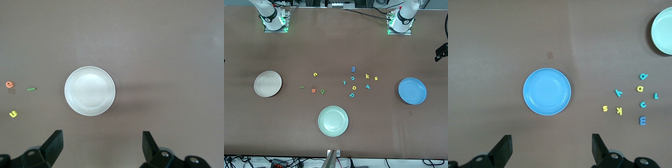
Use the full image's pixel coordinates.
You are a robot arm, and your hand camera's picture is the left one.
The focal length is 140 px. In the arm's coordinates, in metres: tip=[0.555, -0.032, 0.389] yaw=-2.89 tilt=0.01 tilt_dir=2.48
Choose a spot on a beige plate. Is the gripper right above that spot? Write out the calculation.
Beige plate: pixel (89, 91)
Where the gripper would land: (108, 87)
Offset right in the image ≈ -0.077 m
Offset up in the image ≈ -0.014 m
Image right, in the arm's axes = (cos(yaw), sin(yaw)) = (cos(-2.89), sin(-2.89)) = (-0.969, -0.249)
Image up, in the arm's axes = (-sin(yaw), cos(yaw)) = (0.249, -0.969)
Move = offset right × image right + offset up × image up = -0.077 × (-0.969, -0.249) + (-0.014) × (0.249, -0.969) = (0.071, 0.033) m
Goal = tip + move = (0.555, -0.032) + (0.071, 0.033) = (0.626, 0.001) m
Distance to move = √(0.071² + 0.033²) = 0.078 m
Lined up (within 0.02 m)? 0.078 ≥ 0.02, so no
